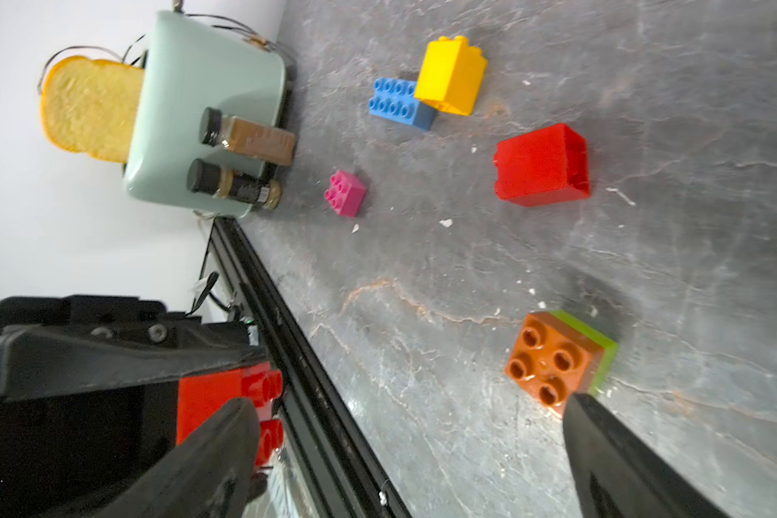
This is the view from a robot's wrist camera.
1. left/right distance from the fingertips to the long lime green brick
0.090m right
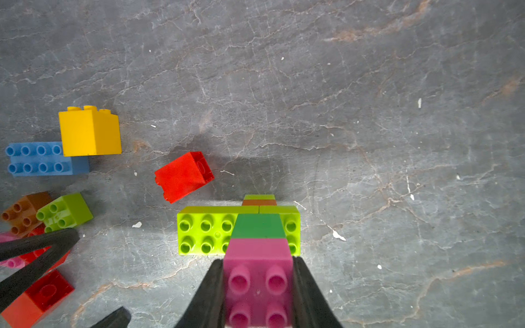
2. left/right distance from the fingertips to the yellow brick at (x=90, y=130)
0.154m left
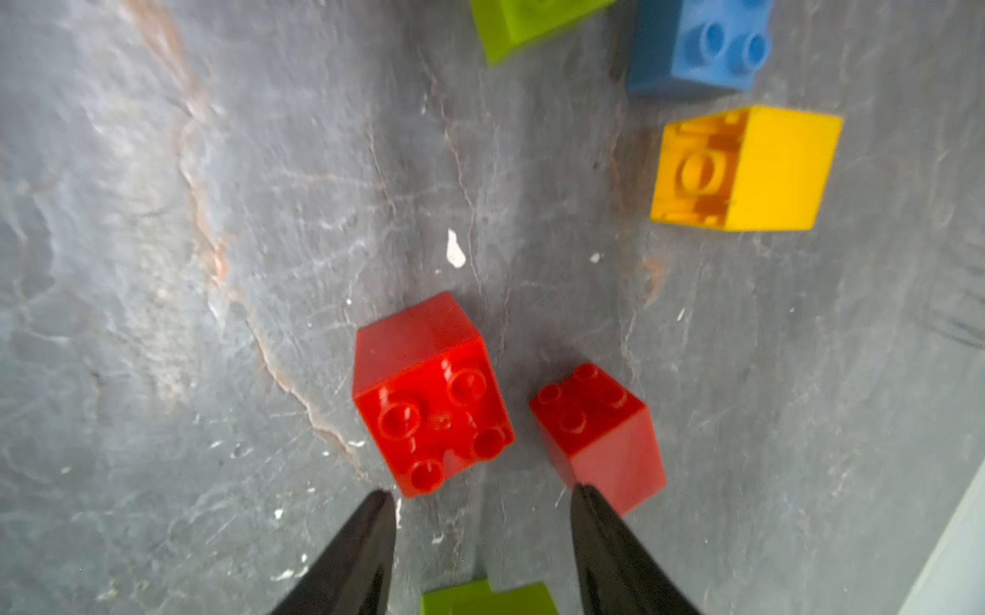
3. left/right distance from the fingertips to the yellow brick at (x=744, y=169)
0.074m right
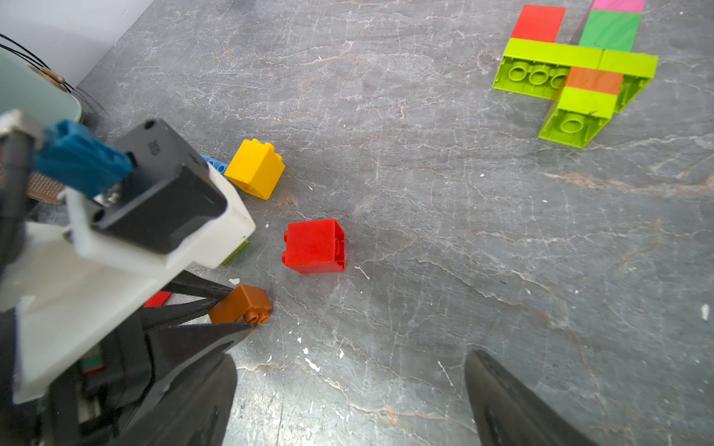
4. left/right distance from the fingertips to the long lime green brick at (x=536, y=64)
0.152m right
